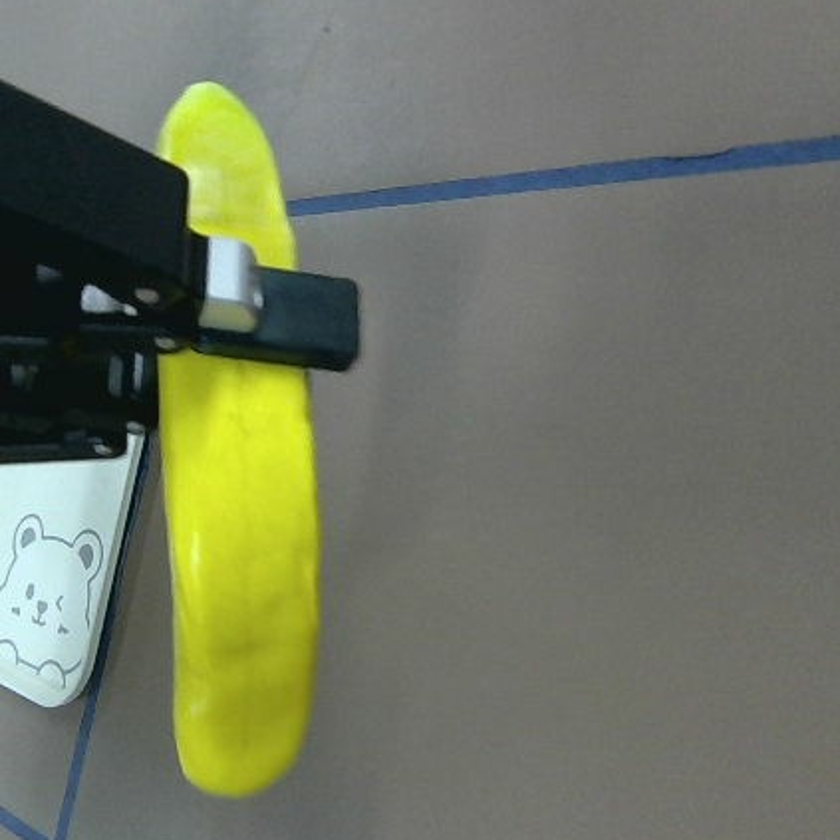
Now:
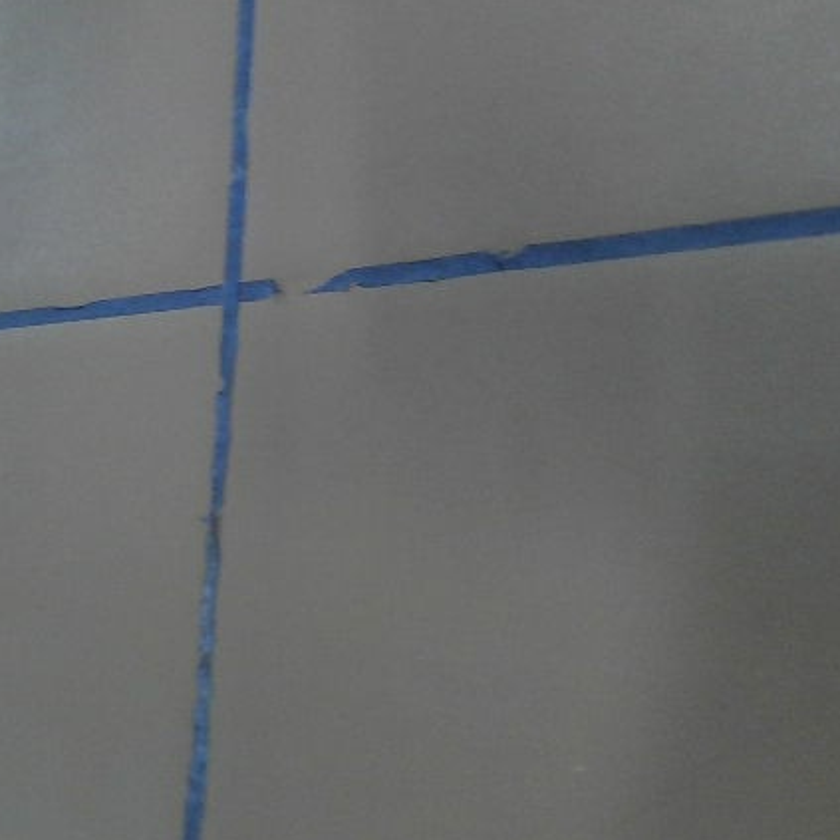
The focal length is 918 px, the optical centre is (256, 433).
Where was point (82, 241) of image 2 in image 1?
[724, 66]
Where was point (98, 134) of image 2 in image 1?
out of view
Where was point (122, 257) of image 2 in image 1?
[796, 82]
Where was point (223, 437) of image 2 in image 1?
out of view
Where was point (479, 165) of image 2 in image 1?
out of view
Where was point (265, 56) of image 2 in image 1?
out of view
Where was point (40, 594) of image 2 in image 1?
[629, 517]
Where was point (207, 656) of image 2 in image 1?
out of view
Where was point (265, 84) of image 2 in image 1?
out of view
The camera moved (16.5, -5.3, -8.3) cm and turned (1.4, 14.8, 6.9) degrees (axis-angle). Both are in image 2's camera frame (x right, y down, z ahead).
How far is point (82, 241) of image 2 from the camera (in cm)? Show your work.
In image 1: (724, 66)
Lens distortion: small
With the camera's turn undone = (724, 66) rotated by (-1.4, -14.8, -6.9) degrees = (412, 86)
Shift in x = 412 - 82 = 330 px
Pixels from centre = 412 - 256 = 156 px
Depth = (focal length * move right - pixels from centre * move ahead) / shift = (918 * 16.5 - 156 * (-8.3)) / 330 = (15147 - (-1294.8)) / 330 = 16441.8 / 330 = 49.8 cm
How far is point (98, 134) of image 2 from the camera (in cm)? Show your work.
In image 1: out of view, so can't triangulate
Estimated depth: about 50.3 cm
